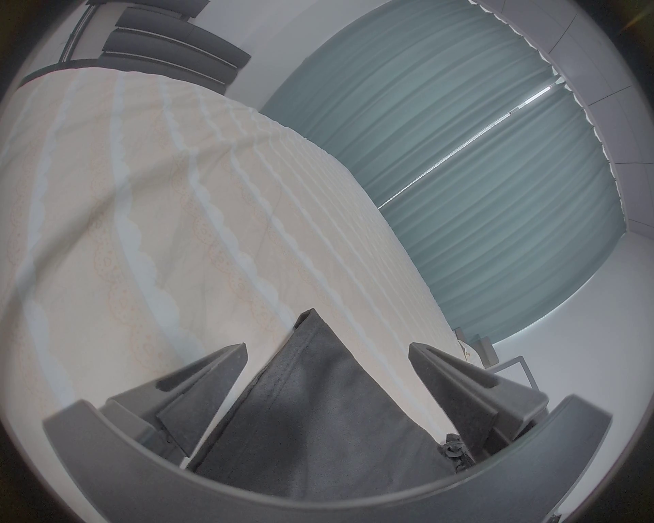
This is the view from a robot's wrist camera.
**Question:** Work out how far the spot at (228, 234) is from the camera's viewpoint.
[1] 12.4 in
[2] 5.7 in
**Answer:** [2] 5.7 in

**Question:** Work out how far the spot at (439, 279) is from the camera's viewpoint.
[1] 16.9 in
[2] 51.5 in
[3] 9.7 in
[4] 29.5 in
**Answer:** [2] 51.5 in

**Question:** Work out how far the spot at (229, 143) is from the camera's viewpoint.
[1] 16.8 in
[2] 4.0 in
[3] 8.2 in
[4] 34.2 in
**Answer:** [3] 8.2 in

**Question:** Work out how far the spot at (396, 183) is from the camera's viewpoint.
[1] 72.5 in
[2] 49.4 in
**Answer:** [2] 49.4 in

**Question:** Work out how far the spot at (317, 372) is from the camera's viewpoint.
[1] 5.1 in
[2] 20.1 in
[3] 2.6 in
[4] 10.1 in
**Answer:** [1] 5.1 in

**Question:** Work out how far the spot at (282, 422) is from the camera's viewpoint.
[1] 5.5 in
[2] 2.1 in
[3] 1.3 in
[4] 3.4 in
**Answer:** [4] 3.4 in

